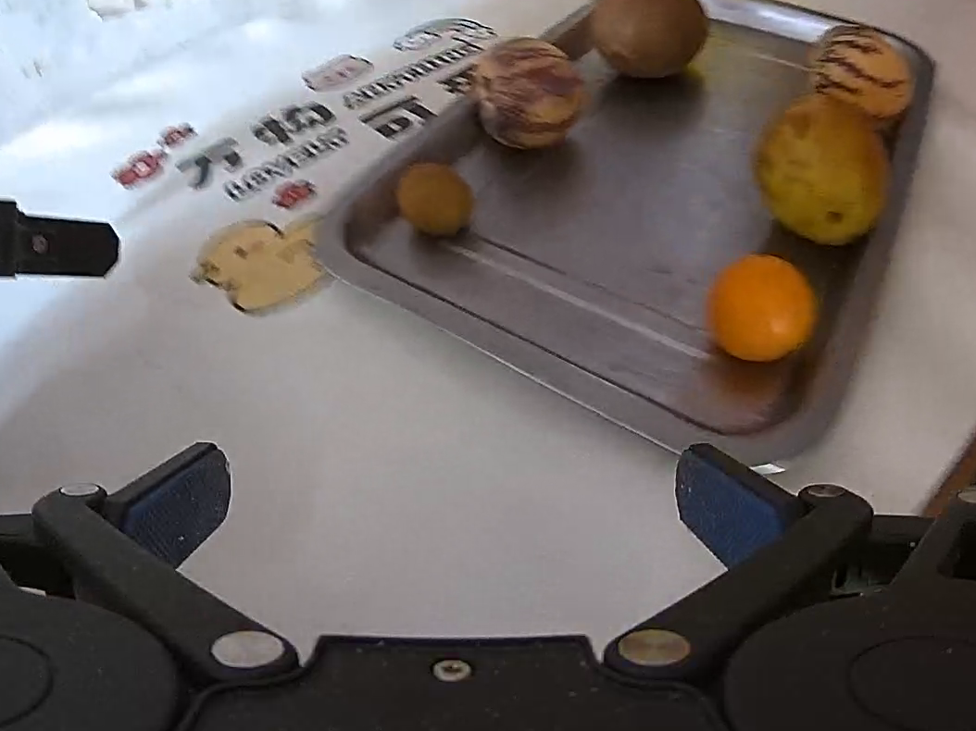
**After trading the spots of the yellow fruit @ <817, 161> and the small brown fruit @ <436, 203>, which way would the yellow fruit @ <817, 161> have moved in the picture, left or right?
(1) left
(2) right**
1

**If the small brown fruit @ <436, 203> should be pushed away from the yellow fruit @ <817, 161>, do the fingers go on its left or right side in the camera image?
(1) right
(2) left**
1

